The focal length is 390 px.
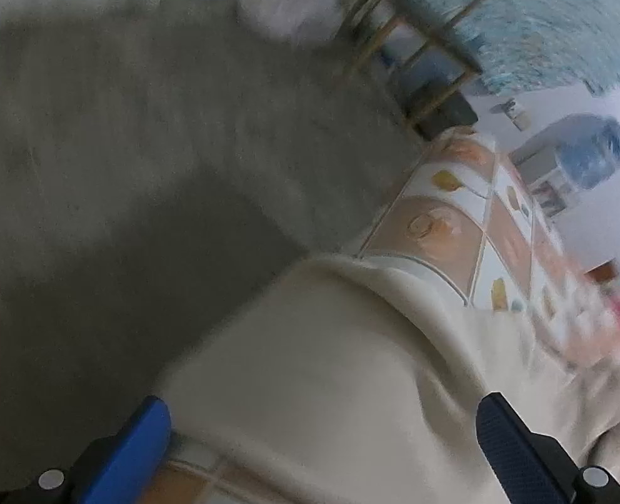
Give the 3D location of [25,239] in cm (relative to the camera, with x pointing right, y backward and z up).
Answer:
(-51.4, -55.5, 3.9)

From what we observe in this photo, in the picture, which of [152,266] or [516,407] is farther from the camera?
[152,266]

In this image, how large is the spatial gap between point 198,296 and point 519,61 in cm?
177.6

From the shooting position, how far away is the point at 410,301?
0.21 meters

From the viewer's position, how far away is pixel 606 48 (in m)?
1.22

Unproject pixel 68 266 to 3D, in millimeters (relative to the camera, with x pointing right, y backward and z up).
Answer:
(-429, -585, -14)

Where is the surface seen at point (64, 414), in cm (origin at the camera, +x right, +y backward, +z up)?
(-39.0, -47.1, -24.1)

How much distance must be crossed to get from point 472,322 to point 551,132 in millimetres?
1937

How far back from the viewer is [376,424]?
185mm

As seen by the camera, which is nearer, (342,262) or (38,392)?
(342,262)

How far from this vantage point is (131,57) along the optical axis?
0.88 meters

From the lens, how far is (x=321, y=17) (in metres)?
1.28

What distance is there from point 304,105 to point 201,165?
0.47 m

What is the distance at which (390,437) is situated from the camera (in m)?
0.18

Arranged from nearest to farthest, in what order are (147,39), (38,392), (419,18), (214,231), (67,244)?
(38,392), (67,244), (214,231), (147,39), (419,18)

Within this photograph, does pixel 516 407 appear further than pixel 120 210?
No

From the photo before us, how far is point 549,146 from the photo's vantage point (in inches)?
65.58

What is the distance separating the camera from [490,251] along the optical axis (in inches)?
13.47

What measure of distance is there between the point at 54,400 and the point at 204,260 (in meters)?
0.39

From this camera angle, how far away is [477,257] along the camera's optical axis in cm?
32.1

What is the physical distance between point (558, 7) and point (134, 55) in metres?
1.76

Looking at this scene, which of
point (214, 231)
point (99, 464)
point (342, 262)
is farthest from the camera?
point (214, 231)

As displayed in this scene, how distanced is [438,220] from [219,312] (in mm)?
500
